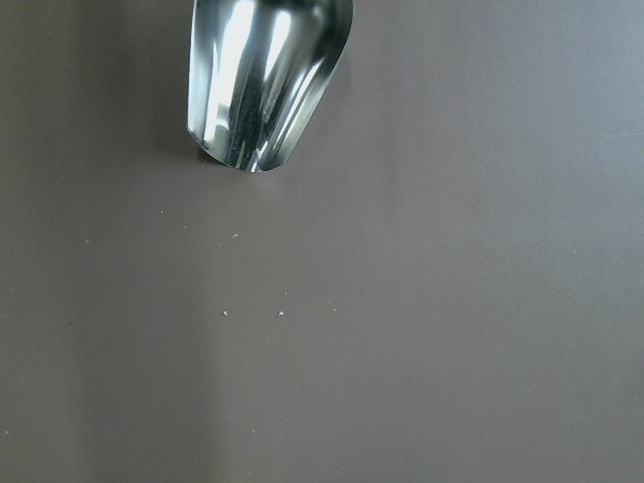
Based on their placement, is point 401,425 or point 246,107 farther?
point 401,425

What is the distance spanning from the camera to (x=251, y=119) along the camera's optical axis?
1.011 feet

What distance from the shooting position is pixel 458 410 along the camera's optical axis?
13.45 inches

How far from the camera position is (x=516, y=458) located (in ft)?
1.137

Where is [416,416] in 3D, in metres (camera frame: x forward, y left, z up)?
(0.340, -0.068, -0.129)

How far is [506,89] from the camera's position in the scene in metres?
0.333

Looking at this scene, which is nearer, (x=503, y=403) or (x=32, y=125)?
(x=32, y=125)

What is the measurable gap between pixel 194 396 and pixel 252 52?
0.778 feet

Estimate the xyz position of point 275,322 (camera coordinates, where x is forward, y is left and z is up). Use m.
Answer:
(0.330, 0.034, -0.058)

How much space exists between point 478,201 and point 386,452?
0.194 meters

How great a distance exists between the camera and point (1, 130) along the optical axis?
311 mm

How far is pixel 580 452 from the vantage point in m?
0.350

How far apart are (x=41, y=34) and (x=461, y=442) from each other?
409 millimetres

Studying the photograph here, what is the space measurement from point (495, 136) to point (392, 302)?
0.459 ft

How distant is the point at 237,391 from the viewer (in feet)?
1.083

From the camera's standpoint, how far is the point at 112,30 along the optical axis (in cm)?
31.3

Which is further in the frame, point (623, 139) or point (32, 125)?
point (623, 139)

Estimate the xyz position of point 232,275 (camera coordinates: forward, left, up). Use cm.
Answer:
(32.6, 6.3, -2.5)

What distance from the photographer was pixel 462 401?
34.2 centimetres

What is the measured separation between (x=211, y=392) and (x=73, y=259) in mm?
133

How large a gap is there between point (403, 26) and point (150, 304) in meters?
0.262
